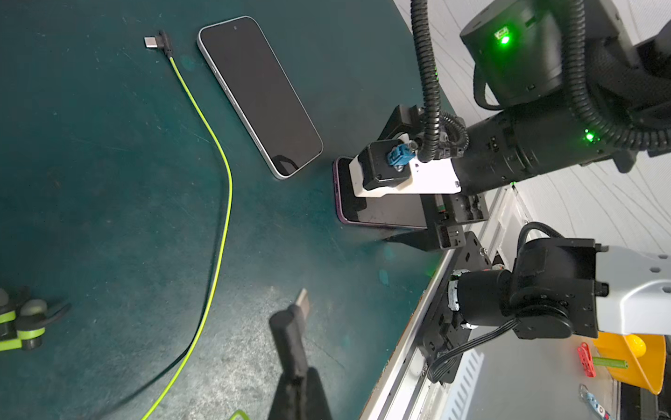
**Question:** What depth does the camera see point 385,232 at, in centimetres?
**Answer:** 38.2 cm.

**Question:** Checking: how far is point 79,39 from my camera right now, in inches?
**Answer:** 8.3 in.

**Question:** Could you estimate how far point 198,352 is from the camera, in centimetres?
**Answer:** 21.9 cm.

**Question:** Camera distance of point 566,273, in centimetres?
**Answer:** 34.0 cm.

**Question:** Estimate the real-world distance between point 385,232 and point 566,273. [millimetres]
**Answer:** 175 mm.

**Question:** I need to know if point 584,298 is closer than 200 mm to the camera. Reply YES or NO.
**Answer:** NO.

